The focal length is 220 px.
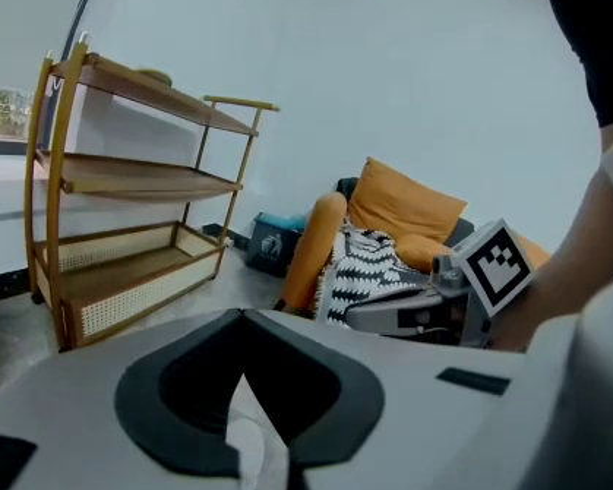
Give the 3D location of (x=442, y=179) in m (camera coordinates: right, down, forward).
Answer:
(0.767, -0.327, 1.170)

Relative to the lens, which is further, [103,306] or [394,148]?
[394,148]

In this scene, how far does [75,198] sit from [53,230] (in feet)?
0.982

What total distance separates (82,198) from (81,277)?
24.8 centimetres

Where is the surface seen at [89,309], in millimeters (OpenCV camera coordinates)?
(-449, 169, 335)

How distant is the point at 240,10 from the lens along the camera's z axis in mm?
695

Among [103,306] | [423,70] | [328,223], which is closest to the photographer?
[103,306]

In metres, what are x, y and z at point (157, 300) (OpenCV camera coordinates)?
(-0.426, 0.185, 0.560)

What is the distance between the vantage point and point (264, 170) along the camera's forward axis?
1.266m

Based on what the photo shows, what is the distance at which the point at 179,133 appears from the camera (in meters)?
0.687

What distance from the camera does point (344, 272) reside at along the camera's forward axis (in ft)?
2.074

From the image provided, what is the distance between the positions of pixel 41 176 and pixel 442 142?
168.8 cm

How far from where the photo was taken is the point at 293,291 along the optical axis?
30.18 inches

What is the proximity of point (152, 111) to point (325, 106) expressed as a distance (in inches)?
37.08

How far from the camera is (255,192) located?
1270mm

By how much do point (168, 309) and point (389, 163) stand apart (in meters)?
1.242

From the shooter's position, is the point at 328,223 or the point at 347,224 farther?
the point at 347,224

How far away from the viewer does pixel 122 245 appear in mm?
614

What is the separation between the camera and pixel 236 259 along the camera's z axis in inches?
43.21

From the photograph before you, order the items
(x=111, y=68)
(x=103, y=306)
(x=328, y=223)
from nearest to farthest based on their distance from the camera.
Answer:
(x=111, y=68)
(x=103, y=306)
(x=328, y=223)

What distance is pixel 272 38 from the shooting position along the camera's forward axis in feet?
3.451

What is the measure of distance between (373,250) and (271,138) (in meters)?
0.918

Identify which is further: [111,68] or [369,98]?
[369,98]
